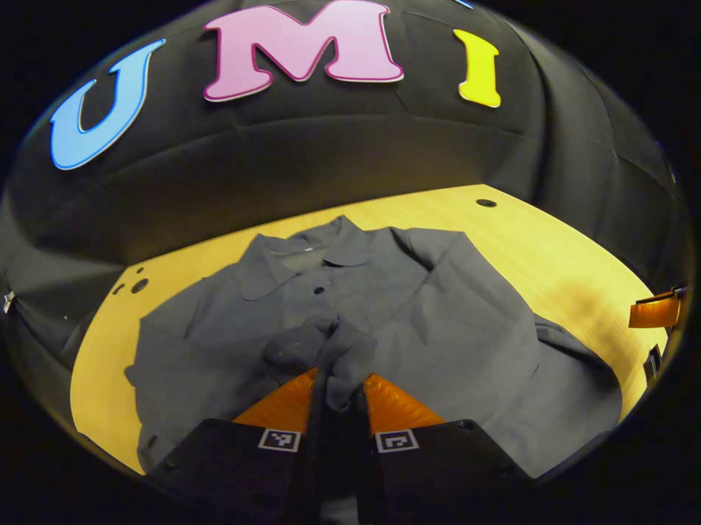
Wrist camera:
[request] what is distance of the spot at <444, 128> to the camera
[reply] The spot at <444, 128> is at a depth of 43.1 centimeters.
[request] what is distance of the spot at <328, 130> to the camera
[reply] The spot at <328, 130> is at a depth of 37.8 centimeters.
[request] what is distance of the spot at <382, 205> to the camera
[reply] The spot at <382, 205> is at a depth of 51.7 centimeters.
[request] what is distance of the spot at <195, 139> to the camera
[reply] The spot at <195, 139> is at a depth of 29.5 centimeters.
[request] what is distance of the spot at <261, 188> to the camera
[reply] The spot at <261, 188> is at a depth of 43.4 centimeters.
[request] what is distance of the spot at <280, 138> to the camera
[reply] The spot at <280, 138> is at a depth of 36.3 centimeters.
